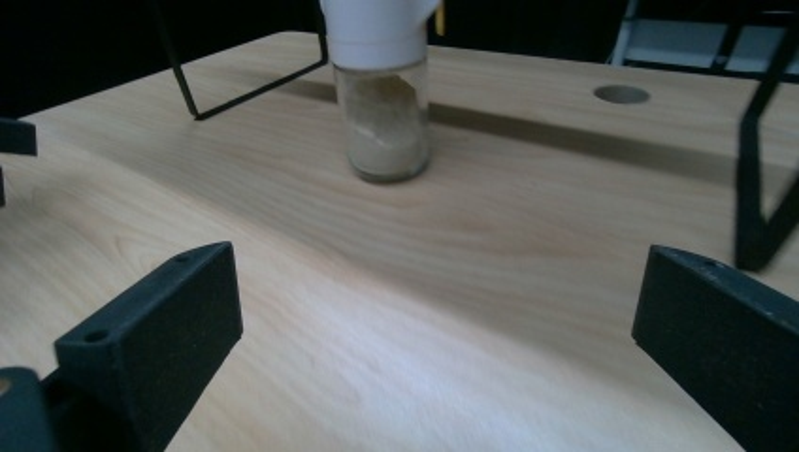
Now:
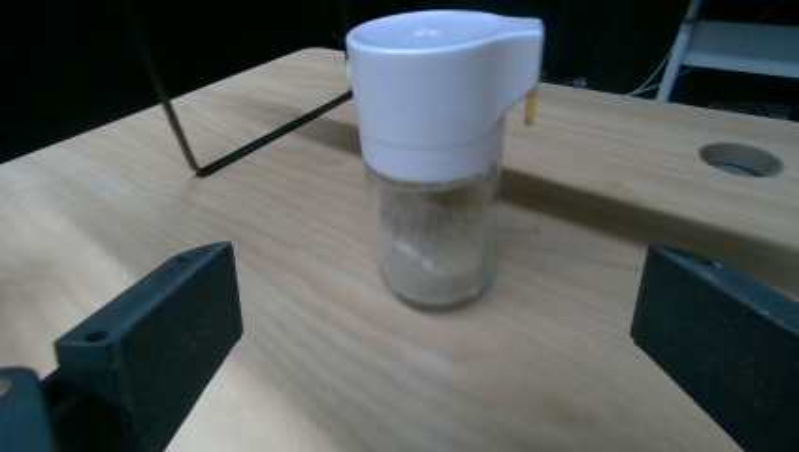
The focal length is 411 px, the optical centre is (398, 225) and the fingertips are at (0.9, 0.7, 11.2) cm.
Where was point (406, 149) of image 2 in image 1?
[359, 44]
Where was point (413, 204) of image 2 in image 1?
[368, 90]
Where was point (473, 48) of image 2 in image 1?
out of view
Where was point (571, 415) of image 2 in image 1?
[478, 228]
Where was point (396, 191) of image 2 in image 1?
[355, 79]
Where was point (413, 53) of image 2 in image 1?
out of view
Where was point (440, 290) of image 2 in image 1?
[389, 162]
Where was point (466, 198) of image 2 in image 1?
[405, 87]
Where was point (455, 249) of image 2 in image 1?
[398, 131]
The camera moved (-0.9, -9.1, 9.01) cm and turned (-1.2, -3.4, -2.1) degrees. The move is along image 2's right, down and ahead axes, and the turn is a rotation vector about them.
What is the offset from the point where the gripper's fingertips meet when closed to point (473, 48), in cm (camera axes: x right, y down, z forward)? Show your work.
Same point in image 1: out of view, so can't triangulate
Depth by eye ≈ 15.9 cm
Right of the camera = (x - centre x) × depth / focal length = (473 - 398) × 15.9 / 411 = 2.9 cm
Down from the camera = (y - centre y) × depth / focal length = (48 - 225) × 15.9 / 411 = -6.8 cm
Offset = (right, down, depth) - fingertips = (2.9, -6.8, 15.9) - (0.9, 0.7, 11.2) = (2.0, -7.5, 4.7) cm
Would the fingertips close on that exact spot? no
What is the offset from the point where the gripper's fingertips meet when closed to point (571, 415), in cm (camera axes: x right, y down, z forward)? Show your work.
Same point in image 1: (478, 228)
Lens distortion: small
Without the rotation = (478, 228) rotated by (1.2, 3.4, 2.1) degrees = (504, 223)
Shift in y = 223 - 415 = -192 px
Pixels from centre = 223 - 225 = -2 px
Depth = (focal length × move down - pixels from centre × move ahead) / shift = (411 × (-9.1) - (-2) × 9.01) / (-192) = (-3740.1 - (-18.02)) / (-192) = -3722.08 / (-192) = 19.4 cm
Right of the camera = (x - centre x) × depth / focal length = (571 - 398) × 19.4 / 411 = 8.2 cm
Down from the camera = (y - centre y) × depth / focal length = (415 - 225) × 19.4 / 411 = 9.0 cm
Offset = (right, down, depth) - fingertips = (8.2, 9.0, 19.4) - (0.9, 0.7, 11.2) = (7.3, 8.3, 8.2) cm
Would the fingertips close on that exact spot? no
